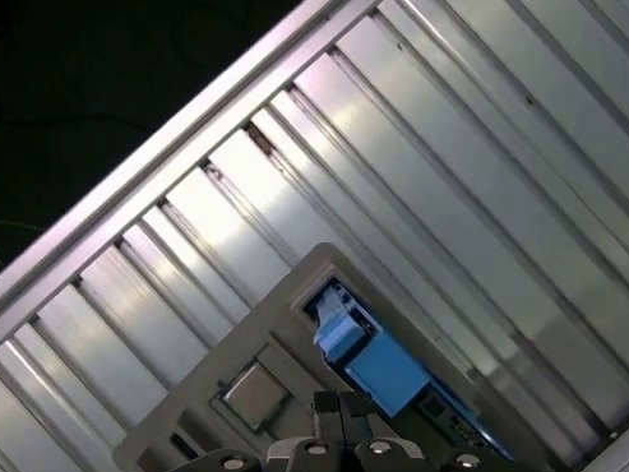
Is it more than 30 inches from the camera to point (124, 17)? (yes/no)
yes
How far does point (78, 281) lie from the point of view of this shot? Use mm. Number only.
349
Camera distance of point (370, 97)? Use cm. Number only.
35.7
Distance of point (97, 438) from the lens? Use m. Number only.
0.348
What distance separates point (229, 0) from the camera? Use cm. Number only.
116.4
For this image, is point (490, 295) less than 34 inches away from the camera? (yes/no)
yes
